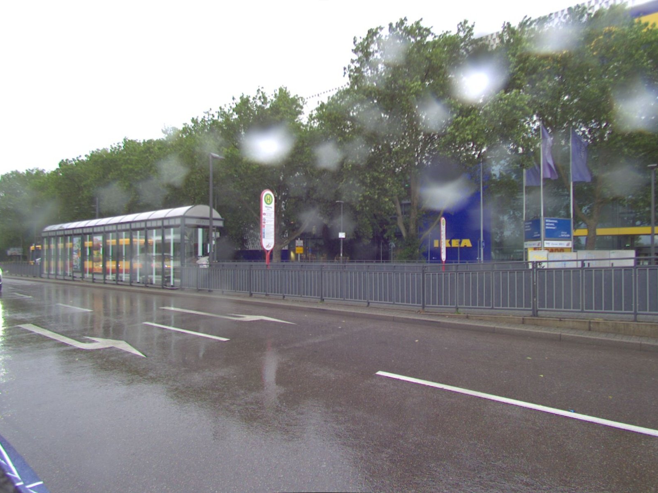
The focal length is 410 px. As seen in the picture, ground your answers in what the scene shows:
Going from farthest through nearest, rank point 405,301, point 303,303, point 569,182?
point 569,182 → point 303,303 → point 405,301

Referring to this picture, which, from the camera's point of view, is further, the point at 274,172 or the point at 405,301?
the point at 274,172

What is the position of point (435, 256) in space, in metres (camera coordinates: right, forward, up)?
(15.90, 61.47, -1.53)

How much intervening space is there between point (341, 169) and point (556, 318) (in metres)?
29.2

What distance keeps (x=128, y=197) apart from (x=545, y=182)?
52554mm

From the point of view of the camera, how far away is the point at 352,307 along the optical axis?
31.4ft

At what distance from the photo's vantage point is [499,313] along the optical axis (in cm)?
766

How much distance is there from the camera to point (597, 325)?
6468 mm

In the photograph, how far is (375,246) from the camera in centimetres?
6850

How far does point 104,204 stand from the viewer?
189 feet

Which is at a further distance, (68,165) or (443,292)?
(68,165)

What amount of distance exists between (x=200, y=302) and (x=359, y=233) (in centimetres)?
3757

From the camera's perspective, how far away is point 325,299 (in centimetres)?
1026

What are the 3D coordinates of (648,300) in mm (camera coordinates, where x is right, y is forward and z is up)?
(4801, 6196, -798)

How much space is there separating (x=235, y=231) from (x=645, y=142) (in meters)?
40.3

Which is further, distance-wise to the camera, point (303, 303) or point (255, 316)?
point (255, 316)

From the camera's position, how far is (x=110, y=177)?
55.6 meters

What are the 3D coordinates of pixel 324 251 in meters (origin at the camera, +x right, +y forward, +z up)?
(-0.62, 60.73, -0.77)

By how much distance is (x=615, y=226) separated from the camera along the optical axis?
47319 mm

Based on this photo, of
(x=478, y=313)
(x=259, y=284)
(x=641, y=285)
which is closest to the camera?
(x=641, y=285)

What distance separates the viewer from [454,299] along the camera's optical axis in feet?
26.7

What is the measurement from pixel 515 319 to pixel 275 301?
240 inches

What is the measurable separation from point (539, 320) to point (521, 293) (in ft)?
1.81
